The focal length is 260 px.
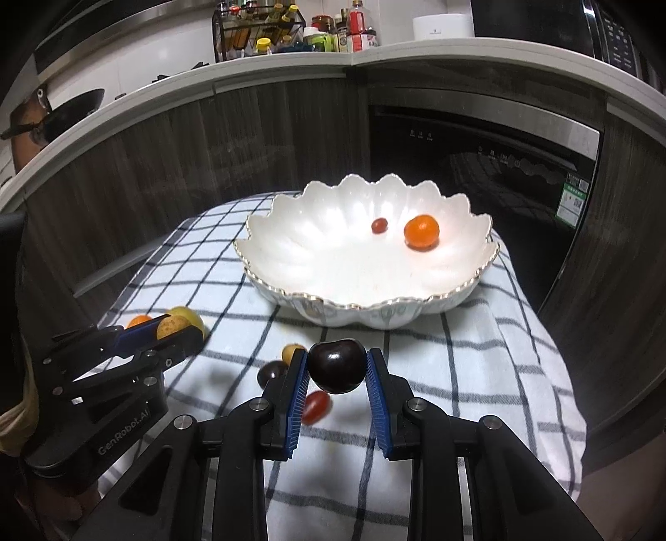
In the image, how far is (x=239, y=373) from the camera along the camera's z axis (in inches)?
8.30

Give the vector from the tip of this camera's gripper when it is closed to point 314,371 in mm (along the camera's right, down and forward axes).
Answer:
(-11, 3, -15)

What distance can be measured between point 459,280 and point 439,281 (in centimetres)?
2.7

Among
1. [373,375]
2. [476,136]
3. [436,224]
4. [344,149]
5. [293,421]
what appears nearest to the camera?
[293,421]

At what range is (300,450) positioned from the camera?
0.511 feet

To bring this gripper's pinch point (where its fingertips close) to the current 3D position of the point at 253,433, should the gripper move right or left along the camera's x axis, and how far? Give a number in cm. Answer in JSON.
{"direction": "left", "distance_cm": 2.5}

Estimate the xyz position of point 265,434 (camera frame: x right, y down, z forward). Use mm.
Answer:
(-21, 45, 66)

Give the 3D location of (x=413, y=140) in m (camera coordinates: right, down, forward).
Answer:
(0.187, -0.356, 0.527)

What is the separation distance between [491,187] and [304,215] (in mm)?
369

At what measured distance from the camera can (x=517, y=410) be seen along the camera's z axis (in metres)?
0.138

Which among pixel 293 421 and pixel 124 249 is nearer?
pixel 293 421

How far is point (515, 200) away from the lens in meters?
0.374

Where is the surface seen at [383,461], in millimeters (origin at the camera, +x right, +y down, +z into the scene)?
(33, 121, 145)

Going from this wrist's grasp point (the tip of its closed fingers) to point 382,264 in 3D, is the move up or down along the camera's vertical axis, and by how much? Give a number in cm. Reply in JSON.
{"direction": "up", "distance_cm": 6.4}

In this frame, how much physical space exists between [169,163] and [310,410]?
0.616 m

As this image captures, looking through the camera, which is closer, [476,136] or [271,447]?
[271,447]

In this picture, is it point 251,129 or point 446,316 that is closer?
point 446,316

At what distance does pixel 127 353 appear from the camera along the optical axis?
0.410 ft

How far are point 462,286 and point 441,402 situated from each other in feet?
0.299

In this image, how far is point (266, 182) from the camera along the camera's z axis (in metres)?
0.635

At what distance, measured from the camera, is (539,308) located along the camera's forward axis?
402 mm

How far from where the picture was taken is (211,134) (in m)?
0.481

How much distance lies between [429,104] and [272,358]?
570 millimetres

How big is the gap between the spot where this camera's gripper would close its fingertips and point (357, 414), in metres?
0.078

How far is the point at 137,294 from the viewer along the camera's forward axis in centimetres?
30.3

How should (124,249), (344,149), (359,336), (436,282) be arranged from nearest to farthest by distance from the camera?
1. (359,336)
2. (436,282)
3. (124,249)
4. (344,149)

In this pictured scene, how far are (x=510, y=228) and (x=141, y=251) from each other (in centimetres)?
87.8
